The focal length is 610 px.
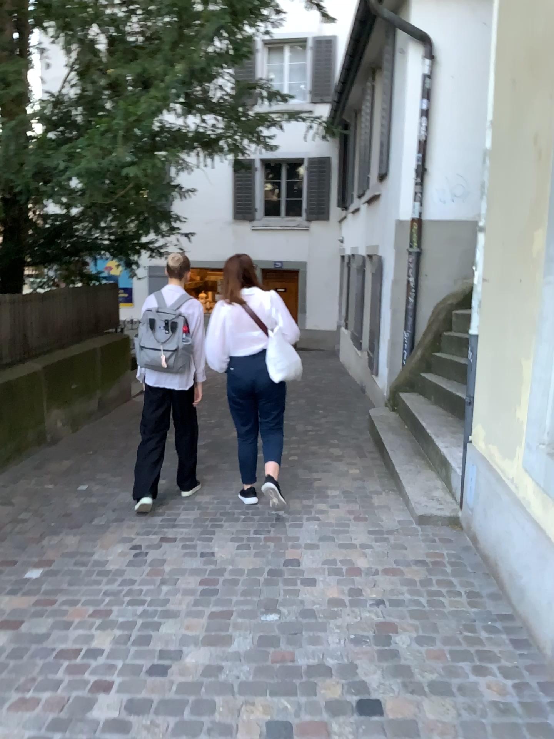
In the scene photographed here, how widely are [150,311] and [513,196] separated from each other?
2260 mm

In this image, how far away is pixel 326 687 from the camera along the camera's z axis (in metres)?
2.22

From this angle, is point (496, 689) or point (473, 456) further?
point (473, 456)

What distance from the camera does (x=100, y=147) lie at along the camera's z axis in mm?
3822

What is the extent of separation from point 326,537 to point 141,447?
4.58ft

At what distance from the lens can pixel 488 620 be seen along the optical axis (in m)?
2.61

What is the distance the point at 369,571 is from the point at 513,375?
1210mm

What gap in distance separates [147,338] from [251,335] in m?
0.68

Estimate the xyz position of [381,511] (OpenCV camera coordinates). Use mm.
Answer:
(670, 954, 3920)

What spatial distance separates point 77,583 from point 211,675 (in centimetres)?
107

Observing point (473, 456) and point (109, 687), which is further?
point (473, 456)

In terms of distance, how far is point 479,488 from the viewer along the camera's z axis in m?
3.20

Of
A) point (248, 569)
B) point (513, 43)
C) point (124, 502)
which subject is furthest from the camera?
point (124, 502)

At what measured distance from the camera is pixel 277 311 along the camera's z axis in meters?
3.89

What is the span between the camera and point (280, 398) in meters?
4.05

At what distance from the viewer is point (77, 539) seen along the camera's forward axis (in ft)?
11.9

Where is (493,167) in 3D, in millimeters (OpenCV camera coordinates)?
(1039, -925, 2932)

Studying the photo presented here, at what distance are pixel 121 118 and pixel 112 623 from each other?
2.89 m

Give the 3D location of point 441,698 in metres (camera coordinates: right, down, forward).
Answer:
(0.58, 1.17, 2.14)

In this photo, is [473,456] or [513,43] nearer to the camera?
[513,43]

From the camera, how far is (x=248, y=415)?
159 inches

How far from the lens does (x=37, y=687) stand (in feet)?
7.50

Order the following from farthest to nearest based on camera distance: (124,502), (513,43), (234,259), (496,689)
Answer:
(124,502)
(234,259)
(513,43)
(496,689)
